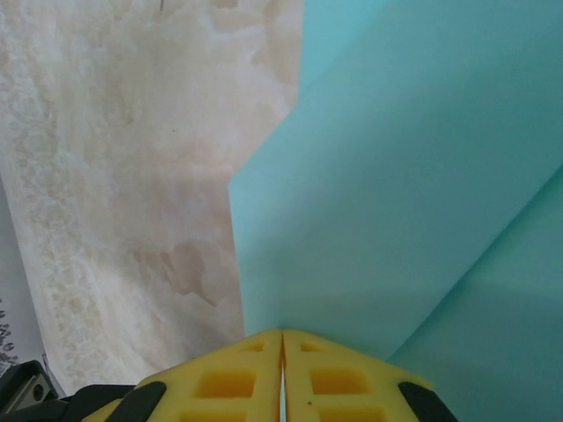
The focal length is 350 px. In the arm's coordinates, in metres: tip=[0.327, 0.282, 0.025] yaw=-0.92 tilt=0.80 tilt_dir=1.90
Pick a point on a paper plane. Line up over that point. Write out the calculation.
Paper plane: at (396, 176)
Going straight down, the gripper lands at: (319, 323)
Gap right in the image ≈ 0.024 m
Gap up in the image ≈ 0.047 m
Image right, in the arm's axes = (cos(yaw), sin(yaw)) = (cos(-0.92), sin(-0.92)) = (0.606, -0.796)
Image up, in the arm's axes = (-sin(yaw), cos(yaw)) = (0.796, 0.606)
Move = gap right * image right + gap up * image up = 0.024 * (0.606, -0.796) + 0.047 * (0.796, 0.606) = (0.052, 0.009) m
New position = tip + move = (0.327, 0.282) + (0.052, 0.009) = (0.379, 0.291) m
Length of the move = sqrt(0.052^2 + 0.009^2) = 0.053 m
Lined up before the move (within 0.02 m)? 0.053 >= 0.02, so no
